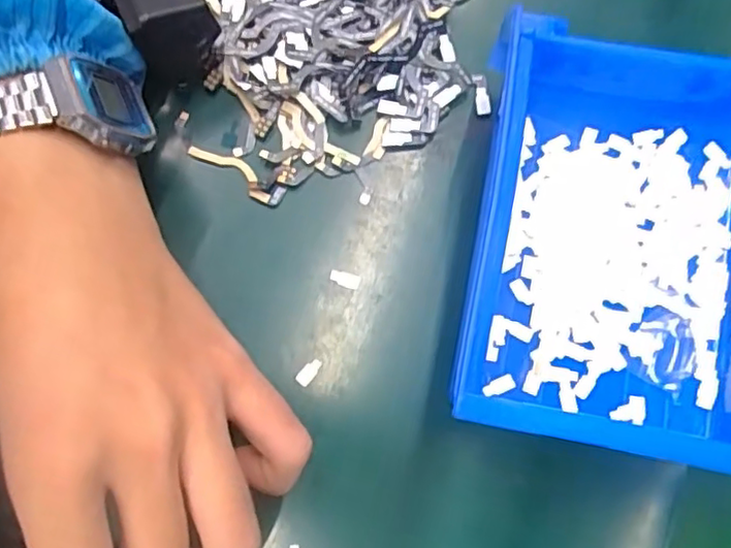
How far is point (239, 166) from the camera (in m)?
0.254
